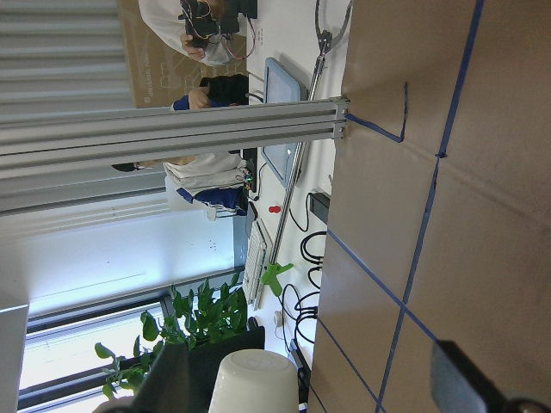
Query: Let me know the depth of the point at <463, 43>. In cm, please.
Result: 44.3 centimeters
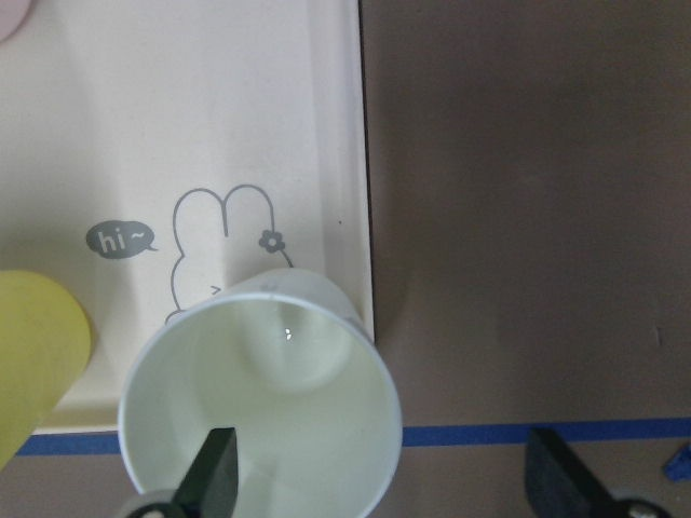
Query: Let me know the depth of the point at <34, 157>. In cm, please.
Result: 20.1 centimeters
